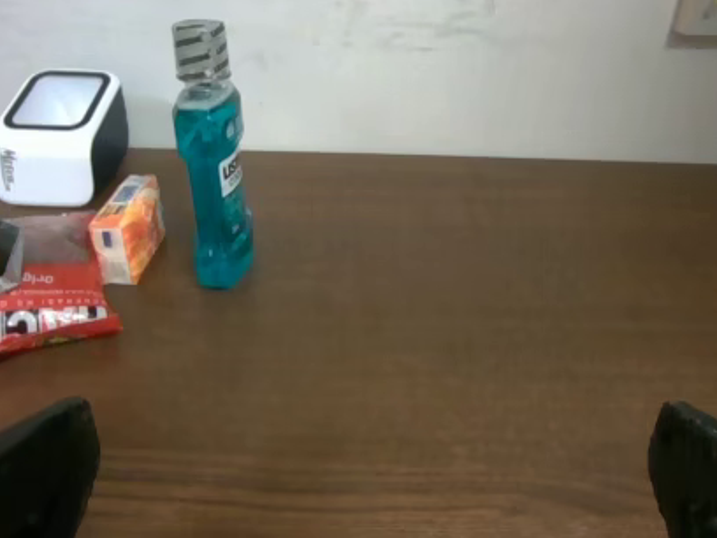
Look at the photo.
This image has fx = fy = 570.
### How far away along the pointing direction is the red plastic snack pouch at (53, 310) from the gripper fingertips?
21.1 cm.

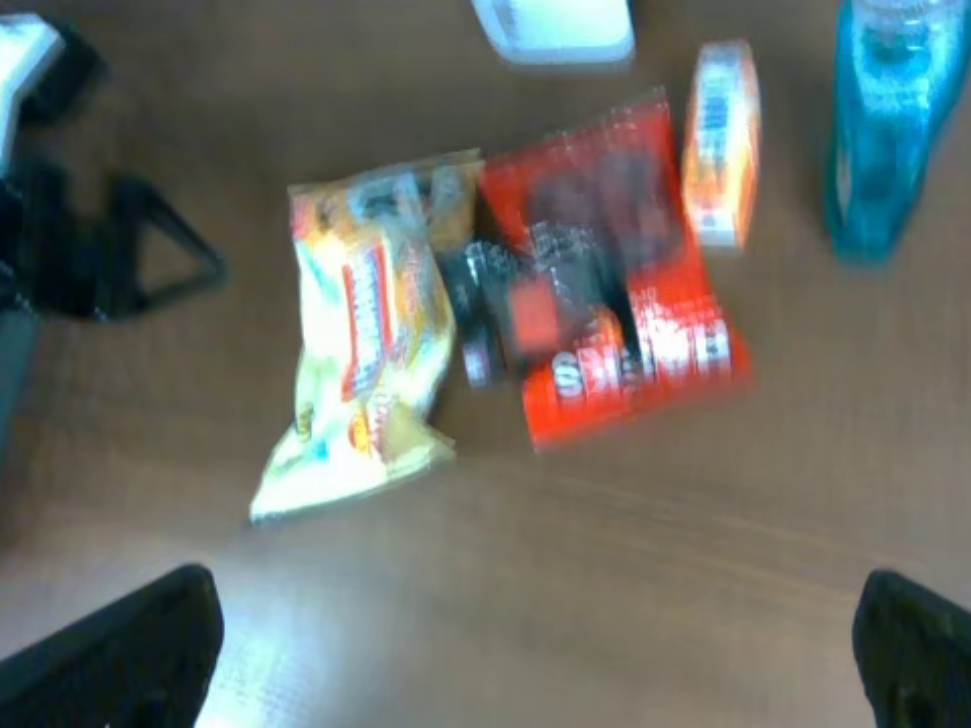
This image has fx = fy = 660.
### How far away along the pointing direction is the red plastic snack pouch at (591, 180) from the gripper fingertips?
28.0 cm.

